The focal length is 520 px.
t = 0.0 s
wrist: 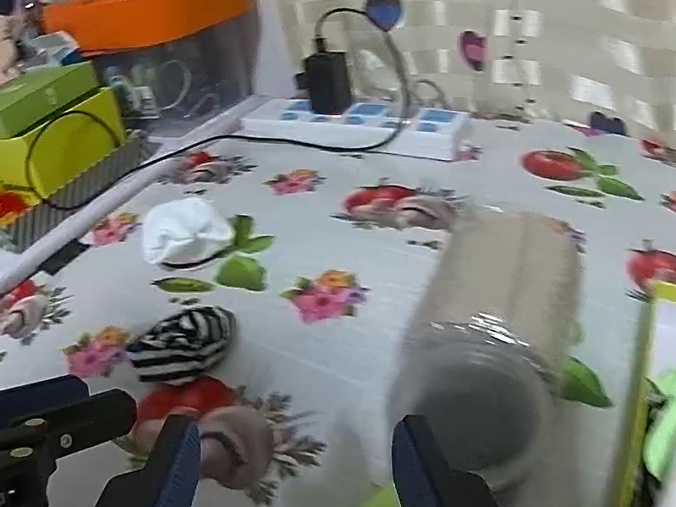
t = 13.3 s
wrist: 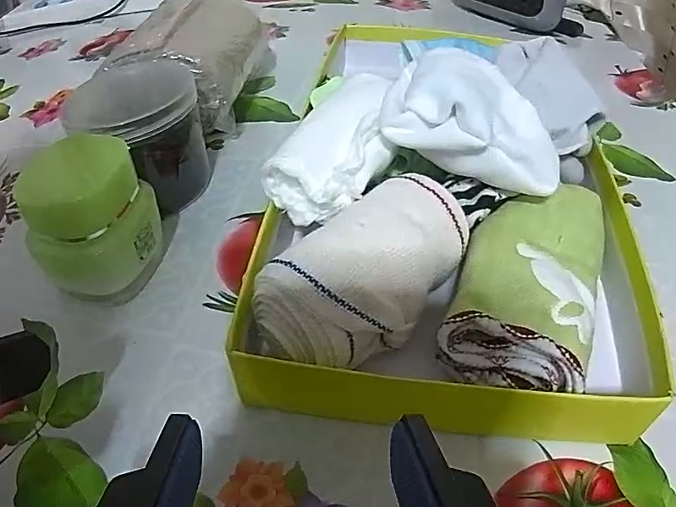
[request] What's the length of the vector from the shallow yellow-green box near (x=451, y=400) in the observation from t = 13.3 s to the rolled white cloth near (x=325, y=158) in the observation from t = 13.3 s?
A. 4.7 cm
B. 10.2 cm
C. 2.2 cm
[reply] B
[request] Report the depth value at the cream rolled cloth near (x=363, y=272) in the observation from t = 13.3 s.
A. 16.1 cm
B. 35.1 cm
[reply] A
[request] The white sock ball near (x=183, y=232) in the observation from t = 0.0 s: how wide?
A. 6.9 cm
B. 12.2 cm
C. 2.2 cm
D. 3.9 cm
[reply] A
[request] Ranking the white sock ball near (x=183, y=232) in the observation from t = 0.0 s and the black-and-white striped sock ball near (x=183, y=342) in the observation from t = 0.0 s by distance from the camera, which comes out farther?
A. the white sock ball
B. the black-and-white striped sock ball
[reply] A
